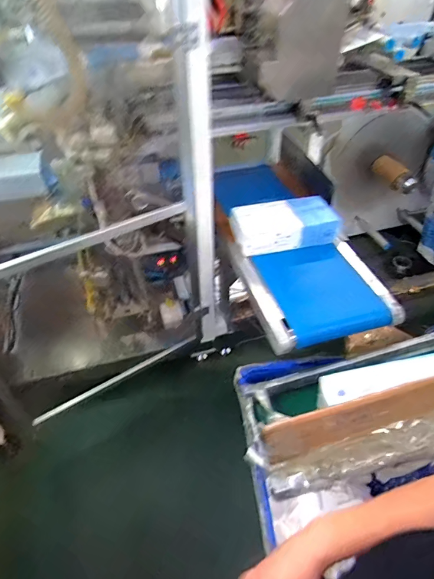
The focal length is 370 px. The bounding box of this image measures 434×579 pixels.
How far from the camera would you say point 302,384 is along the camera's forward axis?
100.5 centimetres

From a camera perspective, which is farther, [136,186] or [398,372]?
[136,186]

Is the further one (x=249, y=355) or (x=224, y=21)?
(x=249, y=355)

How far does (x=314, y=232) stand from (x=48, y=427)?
124.7cm

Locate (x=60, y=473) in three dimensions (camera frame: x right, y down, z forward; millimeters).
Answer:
(-601, 705, 1431)

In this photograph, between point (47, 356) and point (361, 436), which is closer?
point (361, 436)

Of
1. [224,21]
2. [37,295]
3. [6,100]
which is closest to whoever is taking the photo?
[6,100]

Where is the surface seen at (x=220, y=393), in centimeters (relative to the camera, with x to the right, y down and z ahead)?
(1.7, 46.4, 166.2)

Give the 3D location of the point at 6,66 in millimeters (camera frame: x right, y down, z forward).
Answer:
(-622, -659, 1105)

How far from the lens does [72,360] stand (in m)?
2.169

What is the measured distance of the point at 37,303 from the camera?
2015 millimetres

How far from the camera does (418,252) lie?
7.242ft

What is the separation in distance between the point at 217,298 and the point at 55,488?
975 millimetres

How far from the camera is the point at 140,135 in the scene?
4.314 ft

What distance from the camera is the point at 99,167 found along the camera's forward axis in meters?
1.118

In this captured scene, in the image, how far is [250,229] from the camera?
1161 mm

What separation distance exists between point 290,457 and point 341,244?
0.672 metres

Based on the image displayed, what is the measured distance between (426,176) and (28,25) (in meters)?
1.654

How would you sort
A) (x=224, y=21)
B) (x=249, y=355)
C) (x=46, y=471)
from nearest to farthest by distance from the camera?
(x=224, y=21)
(x=46, y=471)
(x=249, y=355)

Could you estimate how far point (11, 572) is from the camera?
3.981 ft

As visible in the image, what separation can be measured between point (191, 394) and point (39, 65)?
4.305 feet

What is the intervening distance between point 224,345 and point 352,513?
1.267m

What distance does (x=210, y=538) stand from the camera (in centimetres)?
146.0
